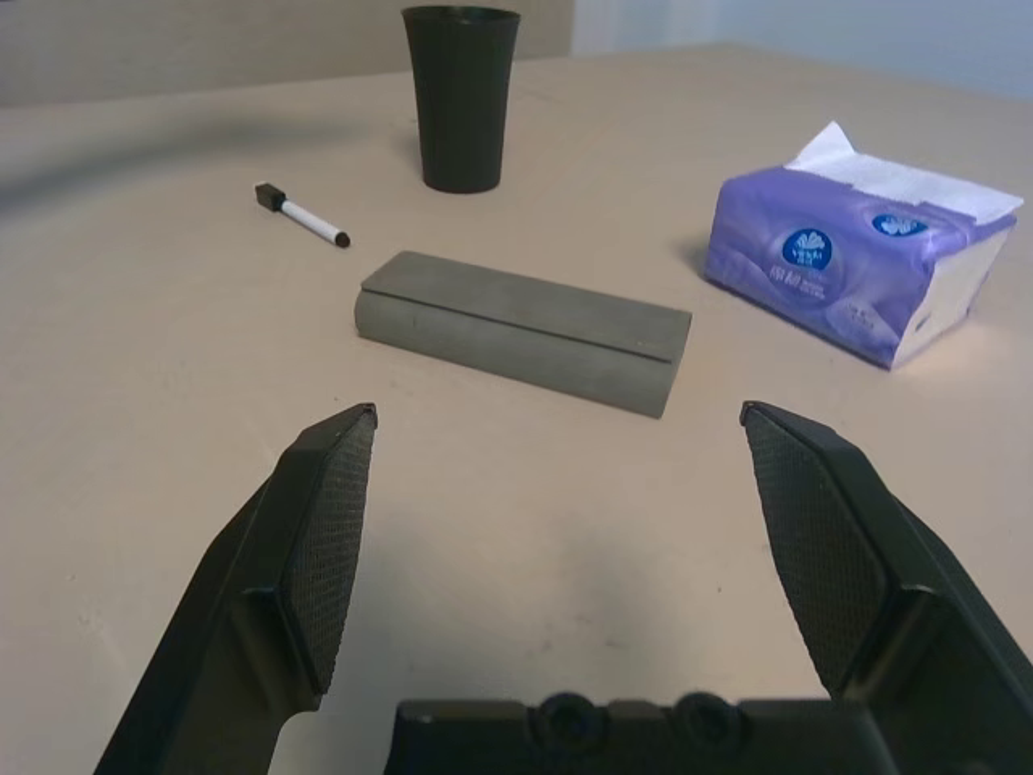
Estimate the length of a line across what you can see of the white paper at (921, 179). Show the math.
Actual size ≈ 11.0 cm
Opposite edges: (810, 145), (1015, 208)
Size in the image = sqrt((1015 - 810)^2 + (208 - 145)^2) = 214 px
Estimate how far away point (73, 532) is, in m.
0.227
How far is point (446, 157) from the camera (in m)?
0.479
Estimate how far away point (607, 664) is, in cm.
19.5
